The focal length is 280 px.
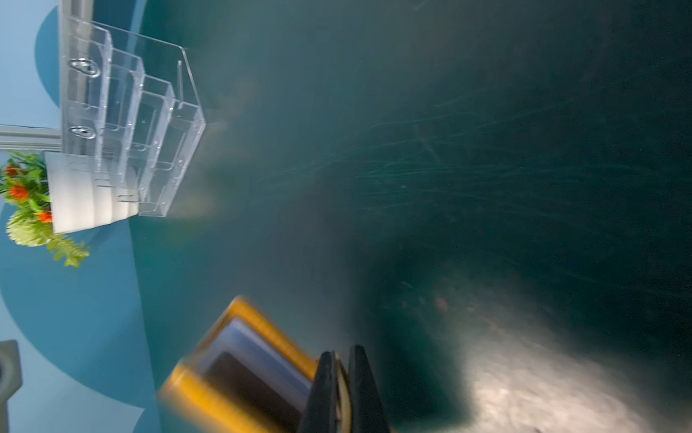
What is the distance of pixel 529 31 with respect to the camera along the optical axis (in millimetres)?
97

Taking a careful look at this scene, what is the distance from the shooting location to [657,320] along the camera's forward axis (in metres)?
0.087

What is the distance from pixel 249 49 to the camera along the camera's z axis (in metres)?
0.213

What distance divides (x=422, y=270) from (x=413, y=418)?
73mm

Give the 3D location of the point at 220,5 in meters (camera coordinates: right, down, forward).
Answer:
(-0.114, -0.178, 0.237)

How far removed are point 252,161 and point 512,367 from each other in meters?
0.205

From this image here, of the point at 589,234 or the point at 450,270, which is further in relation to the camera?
the point at 450,270

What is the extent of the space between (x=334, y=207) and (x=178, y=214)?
11.63 inches

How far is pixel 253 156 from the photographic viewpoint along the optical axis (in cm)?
22.3

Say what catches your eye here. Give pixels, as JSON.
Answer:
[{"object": "clear acrylic tiered stand", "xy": [125, 118]}]

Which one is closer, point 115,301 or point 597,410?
point 597,410

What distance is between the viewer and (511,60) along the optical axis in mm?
102

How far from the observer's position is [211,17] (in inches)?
9.83

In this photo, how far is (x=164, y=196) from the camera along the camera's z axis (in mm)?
374

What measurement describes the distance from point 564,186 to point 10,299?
797mm

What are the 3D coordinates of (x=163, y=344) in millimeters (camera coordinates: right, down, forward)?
(-324, 210, 483)

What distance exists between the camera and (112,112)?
0.292 meters

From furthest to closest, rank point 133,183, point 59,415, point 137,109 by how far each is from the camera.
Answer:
point 59,415 → point 133,183 → point 137,109
